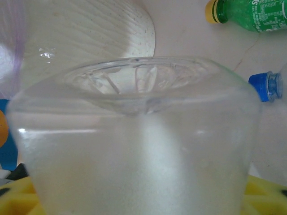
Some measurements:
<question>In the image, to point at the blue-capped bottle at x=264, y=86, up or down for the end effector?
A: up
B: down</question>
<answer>A</answer>
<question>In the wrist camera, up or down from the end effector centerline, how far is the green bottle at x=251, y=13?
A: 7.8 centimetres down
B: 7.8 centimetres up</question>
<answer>B</answer>
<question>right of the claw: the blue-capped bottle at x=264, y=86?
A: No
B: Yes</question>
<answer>B</answer>
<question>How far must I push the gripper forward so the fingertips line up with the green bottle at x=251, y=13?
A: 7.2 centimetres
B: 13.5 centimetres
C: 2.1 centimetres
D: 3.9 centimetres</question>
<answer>B</answer>
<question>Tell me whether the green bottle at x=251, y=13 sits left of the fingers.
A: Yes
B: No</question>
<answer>B</answer>
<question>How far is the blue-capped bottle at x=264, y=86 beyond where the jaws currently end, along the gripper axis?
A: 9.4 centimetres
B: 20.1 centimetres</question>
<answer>A</answer>
